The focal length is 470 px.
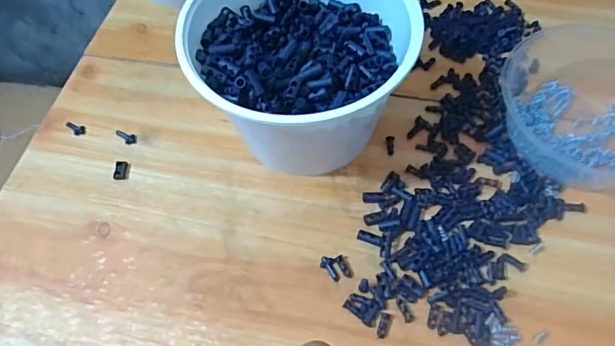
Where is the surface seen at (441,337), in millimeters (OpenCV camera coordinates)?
(91, 112, 327)

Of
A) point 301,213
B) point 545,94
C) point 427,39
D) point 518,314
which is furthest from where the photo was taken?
point 427,39

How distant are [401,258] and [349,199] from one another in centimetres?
6.3

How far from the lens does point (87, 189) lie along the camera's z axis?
398 millimetres

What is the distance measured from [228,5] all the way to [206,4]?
2.6cm

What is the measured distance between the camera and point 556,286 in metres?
0.34

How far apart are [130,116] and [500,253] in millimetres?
337

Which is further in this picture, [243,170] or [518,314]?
[243,170]

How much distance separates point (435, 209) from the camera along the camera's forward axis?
370 millimetres

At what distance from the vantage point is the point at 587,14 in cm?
47.0

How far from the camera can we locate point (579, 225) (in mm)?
364

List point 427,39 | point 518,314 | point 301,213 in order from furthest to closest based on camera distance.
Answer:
point 427,39 > point 301,213 > point 518,314

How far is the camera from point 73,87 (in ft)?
1.49

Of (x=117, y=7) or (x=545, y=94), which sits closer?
(x=545, y=94)

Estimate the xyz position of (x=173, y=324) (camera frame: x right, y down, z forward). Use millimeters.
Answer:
(-97, 109, 346)

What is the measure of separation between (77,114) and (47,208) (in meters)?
0.09

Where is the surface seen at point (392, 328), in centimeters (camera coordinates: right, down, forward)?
(5.9, 10.7, 33.2)

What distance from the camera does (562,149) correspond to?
1.272ft

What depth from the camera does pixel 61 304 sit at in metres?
0.36

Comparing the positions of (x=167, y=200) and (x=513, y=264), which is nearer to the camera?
(x=513, y=264)

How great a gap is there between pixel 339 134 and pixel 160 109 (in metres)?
0.19

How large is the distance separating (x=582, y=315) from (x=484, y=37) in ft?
0.84

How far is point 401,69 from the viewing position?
0.30 m
